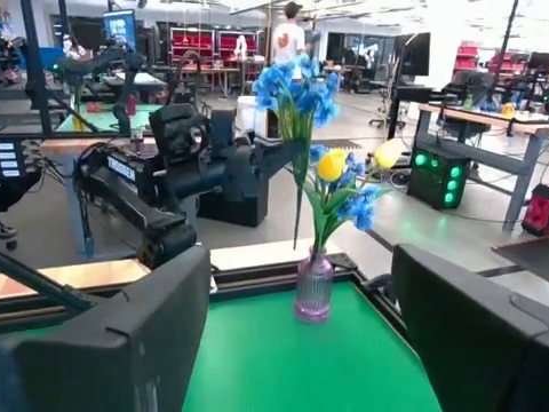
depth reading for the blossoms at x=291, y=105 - 0.49 metres
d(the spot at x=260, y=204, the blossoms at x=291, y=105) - 2.33 metres
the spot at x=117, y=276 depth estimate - 0.73 metres
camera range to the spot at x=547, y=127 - 2.80 metres
